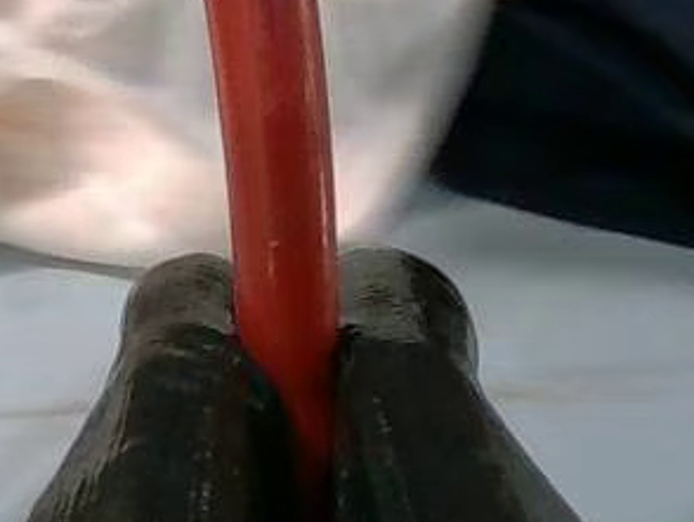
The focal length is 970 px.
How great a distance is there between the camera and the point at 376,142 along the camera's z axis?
17.1 centimetres

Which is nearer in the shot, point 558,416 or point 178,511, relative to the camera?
point 178,511

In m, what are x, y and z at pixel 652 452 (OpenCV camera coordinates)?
(0.045, 0.029, 0.152)

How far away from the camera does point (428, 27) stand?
16.8 centimetres

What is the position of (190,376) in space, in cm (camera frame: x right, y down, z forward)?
(-1.2, 0.9, 6.9)

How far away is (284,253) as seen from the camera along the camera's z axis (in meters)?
0.074

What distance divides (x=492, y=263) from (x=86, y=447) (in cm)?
11.8

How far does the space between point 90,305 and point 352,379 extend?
0.094m

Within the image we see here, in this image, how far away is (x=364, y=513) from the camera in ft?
0.208

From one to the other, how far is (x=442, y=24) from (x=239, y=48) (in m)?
0.102

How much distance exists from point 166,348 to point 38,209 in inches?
3.83

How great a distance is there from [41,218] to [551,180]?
9.5 cm

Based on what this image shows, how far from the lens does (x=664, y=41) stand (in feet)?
0.658

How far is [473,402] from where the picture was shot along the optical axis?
7.0cm

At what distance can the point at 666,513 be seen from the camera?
14.4 centimetres

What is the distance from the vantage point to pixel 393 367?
0.234 ft

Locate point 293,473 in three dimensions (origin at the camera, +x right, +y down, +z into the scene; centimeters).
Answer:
(-0.4, 1.7, 7.5)

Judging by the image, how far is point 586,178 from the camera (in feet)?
0.611

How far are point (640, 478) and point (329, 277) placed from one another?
0.090 meters

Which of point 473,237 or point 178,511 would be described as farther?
point 473,237
